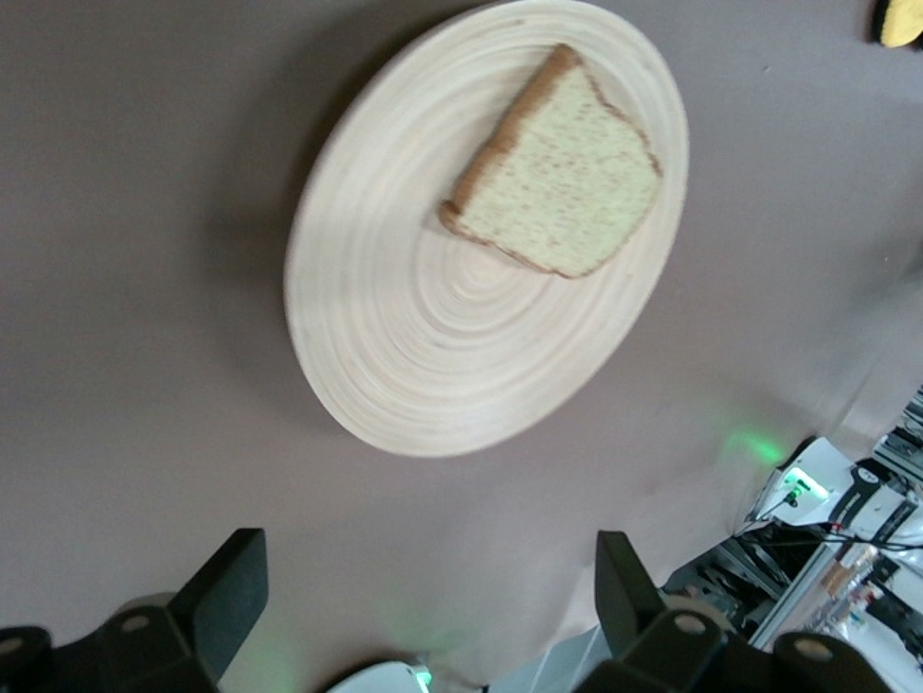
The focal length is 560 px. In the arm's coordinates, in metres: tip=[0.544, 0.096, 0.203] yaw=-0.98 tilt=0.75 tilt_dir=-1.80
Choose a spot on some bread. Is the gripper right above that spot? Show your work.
Bread: at (563, 184)
Spot straight below the gripper: (241, 286)
Error right in the image ≈ 0.195 m
Error up in the image ≈ 0.031 m
Image right, in the arm's axes = (cos(yaw), sin(yaw)) = (cos(-0.98), sin(-0.98)) = (0.557, -0.830)
Image up, in the arm's axes = (-sin(yaw), cos(yaw)) = (0.830, 0.557)
Move = error right * image right + error up * image up = 0.195 * (0.557, -0.830) + 0.031 * (0.830, 0.557) = (0.134, -0.145) m
New position = tip + move = (0.544, 0.096) + (0.134, -0.145) = (0.678, -0.049) m
Length of the move = sqrt(0.134^2 + (-0.145)^2) = 0.197 m
Lined up (within 0.02 m)? 0.197 >= 0.02, so no
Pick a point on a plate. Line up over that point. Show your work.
Plate: at (437, 345)
Spot straight below the gripper: (241, 286)
Error right in the image ≈ 0.114 m
Error up in the image ≈ -0.075 m
Image right, in the arm's axes = (cos(yaw), sin(yaw)) = (cos(-0.98), sin(-0.98)) = (0.557, -0.830)
Image up, in the arm's axes = (-sin(yaw), cos(yaw)) = (0.830, 0.557)
Move = error right * image right + error up * image up = 0.114 * (0.557, -0.830) + (-0.075) * (0.830, 0.557) = (0.001, -0.136) m
New position = tip + move = (0.544, 0.096) + (0.001, -0.136) = (0.545, -0.040) m
Length of the move = sqrt(0.001^2 + (-0.136)^2) = 0.136 m
Lined up before moving (within 0.02 m)? 0.136 >= 0.02, so no
